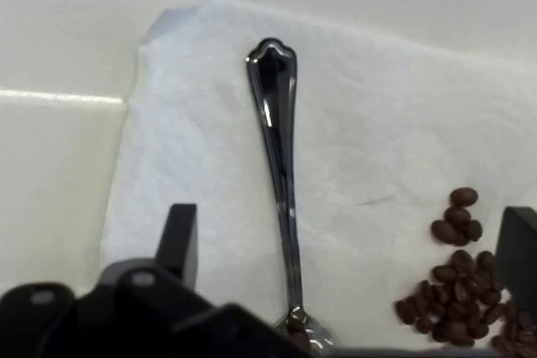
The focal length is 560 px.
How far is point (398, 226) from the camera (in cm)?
23.8
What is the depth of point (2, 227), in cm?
23.0
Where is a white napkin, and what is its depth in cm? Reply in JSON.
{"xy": [424, 122], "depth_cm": 22.8}
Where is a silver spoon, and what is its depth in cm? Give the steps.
Position in the image: (271, 60)
Edge pixels: (265, 39), (305, 332)
Apparent size = sqrt((305 - 265)**2 + (332 - 39)**2) = 296 px
Real size ~ 12.5 cm
Depth = focal length * real size / apparent size = 560 * 12.5 / 296 = 23.6 cm
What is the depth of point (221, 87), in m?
0.221
